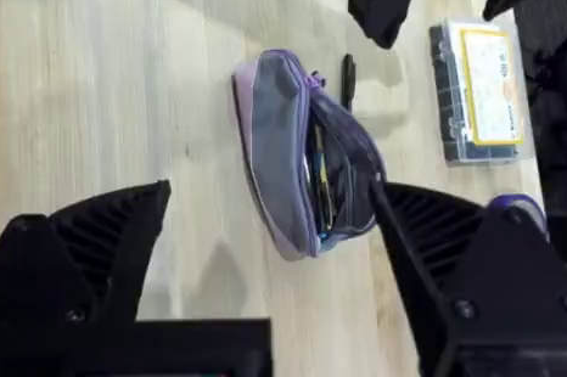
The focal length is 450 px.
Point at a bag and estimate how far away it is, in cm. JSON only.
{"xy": [293, 175], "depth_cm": 42.6}
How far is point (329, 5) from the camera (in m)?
0.561
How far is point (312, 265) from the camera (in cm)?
50.0
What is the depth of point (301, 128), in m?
0.415
